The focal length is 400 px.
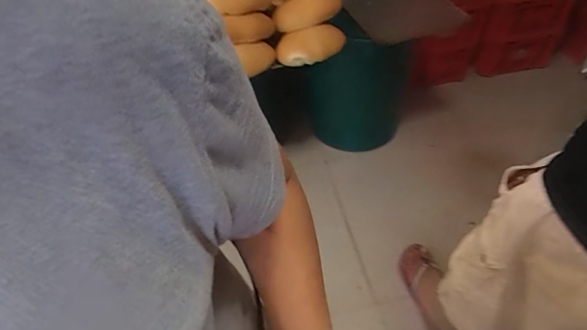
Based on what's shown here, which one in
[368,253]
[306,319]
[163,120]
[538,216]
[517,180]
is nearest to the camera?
[163,120]

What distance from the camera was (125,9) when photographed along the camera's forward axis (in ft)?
0.50

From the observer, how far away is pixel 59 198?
0.16 m

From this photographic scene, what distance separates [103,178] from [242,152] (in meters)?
0.09

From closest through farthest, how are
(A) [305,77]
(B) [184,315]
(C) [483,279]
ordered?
(B) [184,315], (C) [483,279], (A) [305,77]

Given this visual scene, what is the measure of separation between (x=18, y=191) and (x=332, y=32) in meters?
1.03

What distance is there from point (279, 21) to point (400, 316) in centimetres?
88.8

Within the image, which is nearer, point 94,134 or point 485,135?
point 94,134

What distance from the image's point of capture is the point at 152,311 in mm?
193

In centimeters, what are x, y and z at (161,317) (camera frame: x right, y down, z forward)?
(-6.4, 7.4, 19.6)

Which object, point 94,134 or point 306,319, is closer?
point 94,134

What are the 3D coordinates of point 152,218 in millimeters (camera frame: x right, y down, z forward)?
(-67, 25, 191)

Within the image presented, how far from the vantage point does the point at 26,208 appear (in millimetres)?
152

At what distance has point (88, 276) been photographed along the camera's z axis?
0.17 m

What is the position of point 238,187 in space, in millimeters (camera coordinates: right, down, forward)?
(-33, 14, 243)

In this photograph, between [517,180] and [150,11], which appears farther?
[517,180]

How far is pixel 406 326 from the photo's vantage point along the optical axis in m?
1.13

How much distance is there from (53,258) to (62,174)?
0.03m

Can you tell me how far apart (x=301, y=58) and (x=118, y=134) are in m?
0.95

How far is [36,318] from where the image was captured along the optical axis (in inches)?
6.18

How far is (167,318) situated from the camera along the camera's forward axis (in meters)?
0.20

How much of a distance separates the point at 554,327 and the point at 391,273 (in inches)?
24.30

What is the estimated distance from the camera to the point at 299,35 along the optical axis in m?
1.06
